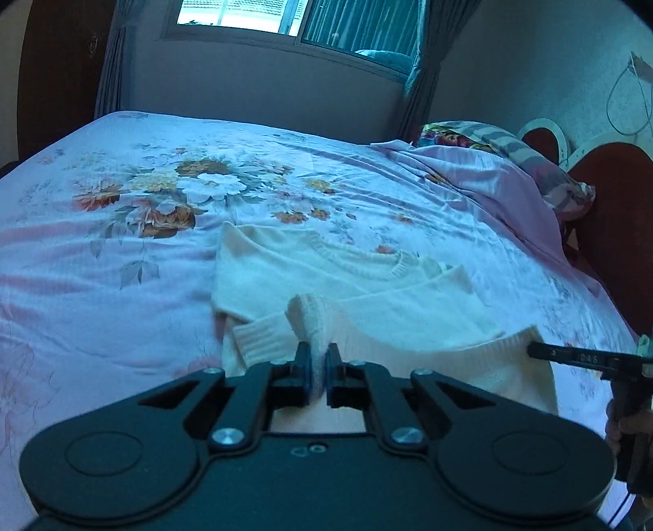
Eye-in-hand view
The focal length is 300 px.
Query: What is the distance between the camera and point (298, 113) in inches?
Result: 66.2 inches
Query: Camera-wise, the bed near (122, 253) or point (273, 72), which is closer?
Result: the bed near (122, 253)
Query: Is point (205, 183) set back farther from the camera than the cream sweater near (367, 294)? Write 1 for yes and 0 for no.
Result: 1
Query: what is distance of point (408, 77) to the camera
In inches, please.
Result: 65.2 inches
